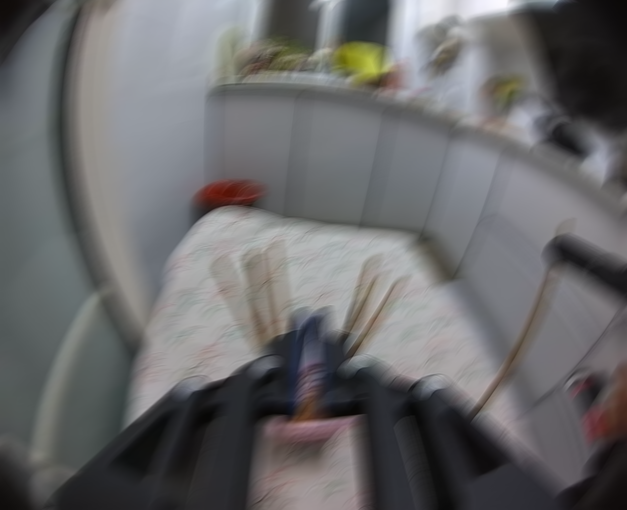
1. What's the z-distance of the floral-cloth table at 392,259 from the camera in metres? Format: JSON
{"estimate_m": 0.604}
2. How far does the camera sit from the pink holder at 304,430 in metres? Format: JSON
{"estimate_m": 0.181}
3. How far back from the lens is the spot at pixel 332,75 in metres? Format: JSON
{"estimate_m": 1.294}
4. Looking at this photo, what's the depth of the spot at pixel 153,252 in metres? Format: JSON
{"estimate_m": 0.582}
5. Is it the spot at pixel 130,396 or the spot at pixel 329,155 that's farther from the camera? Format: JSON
{"estimate": "spot at pixel 329,155"}
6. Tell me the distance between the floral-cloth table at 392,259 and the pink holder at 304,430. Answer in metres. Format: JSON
{"estimate_m": 0.503}
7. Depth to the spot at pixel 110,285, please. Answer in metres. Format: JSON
{"estimate_m": 0.244}
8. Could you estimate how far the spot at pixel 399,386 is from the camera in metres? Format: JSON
{"estimate_m": 0.069}
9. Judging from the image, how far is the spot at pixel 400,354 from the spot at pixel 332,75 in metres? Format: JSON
{"estimate_m": 1.684}
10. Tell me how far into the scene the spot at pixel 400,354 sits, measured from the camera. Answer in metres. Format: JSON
{"estimate_m": 0.375}
